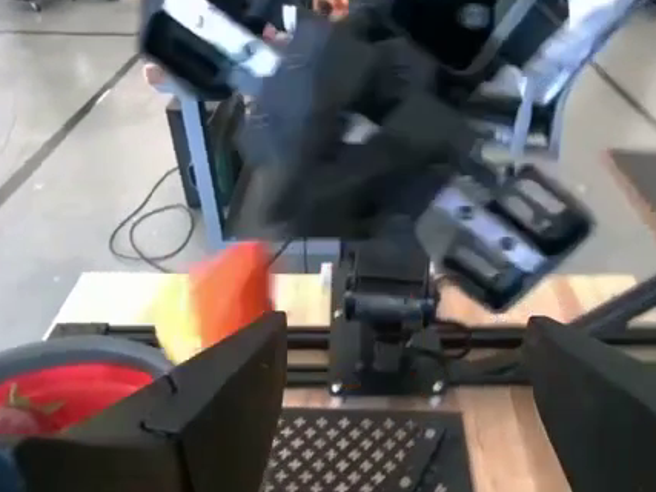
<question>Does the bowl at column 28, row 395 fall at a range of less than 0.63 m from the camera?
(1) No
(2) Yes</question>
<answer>2</answer>
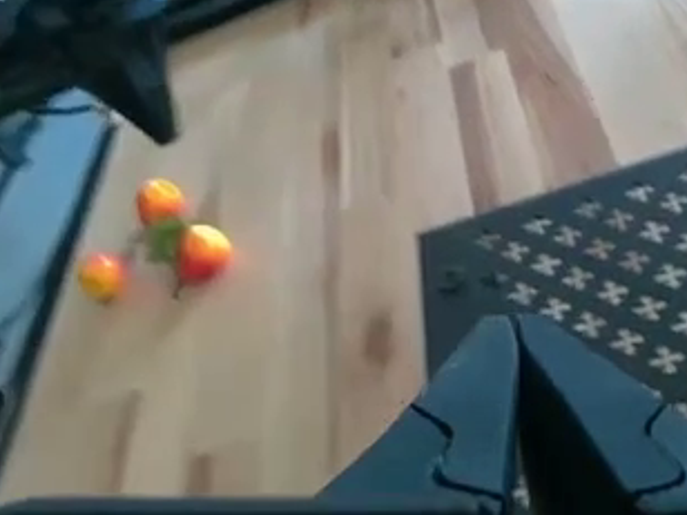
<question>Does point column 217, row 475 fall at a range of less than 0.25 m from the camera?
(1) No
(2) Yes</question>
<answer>1</answer>
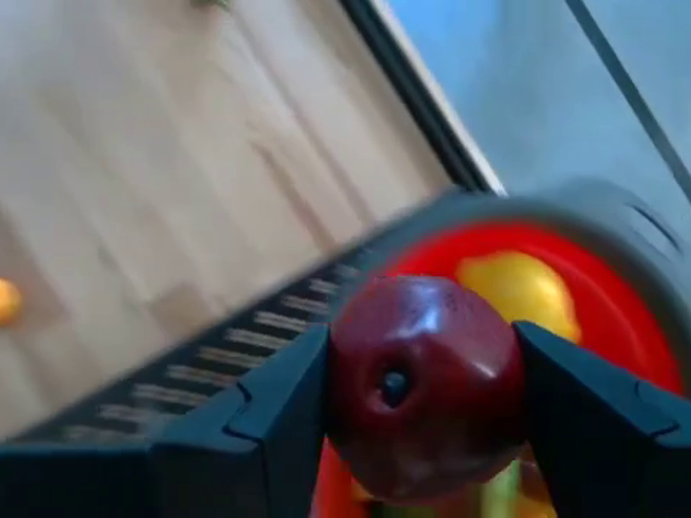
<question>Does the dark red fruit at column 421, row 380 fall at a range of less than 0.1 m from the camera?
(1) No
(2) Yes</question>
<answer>2</answer>
